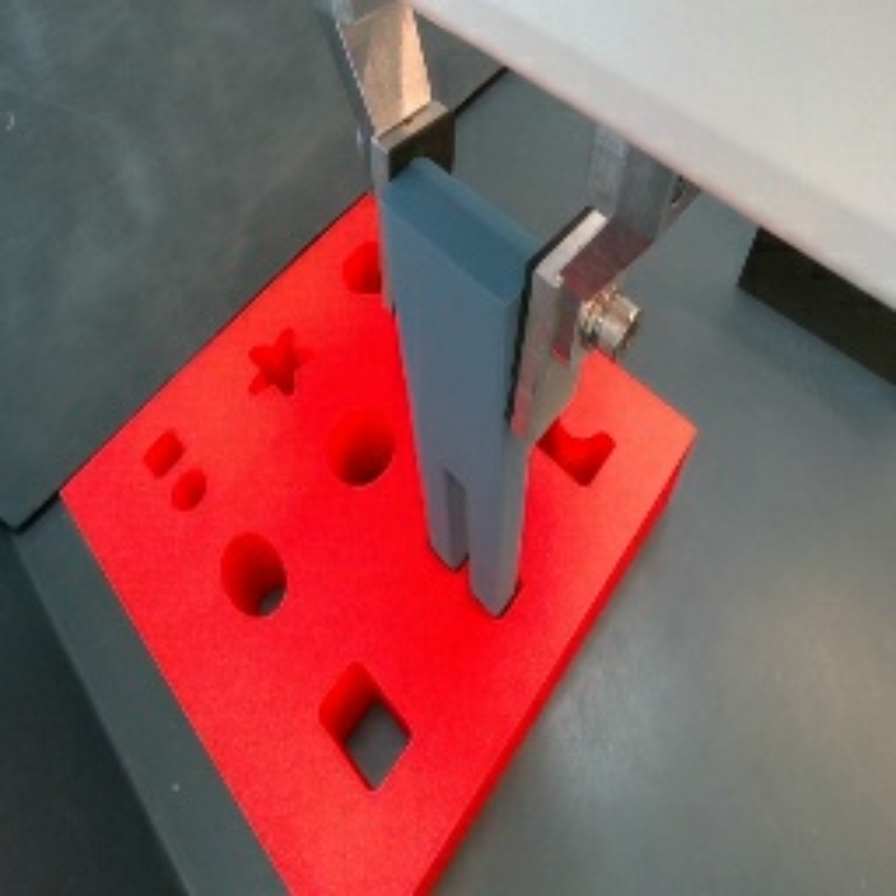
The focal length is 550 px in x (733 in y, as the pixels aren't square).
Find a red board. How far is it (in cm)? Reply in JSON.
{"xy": [278, 460], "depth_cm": 27.6}
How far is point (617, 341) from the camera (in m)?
0.106
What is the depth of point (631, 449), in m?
0.260
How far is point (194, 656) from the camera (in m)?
0.237
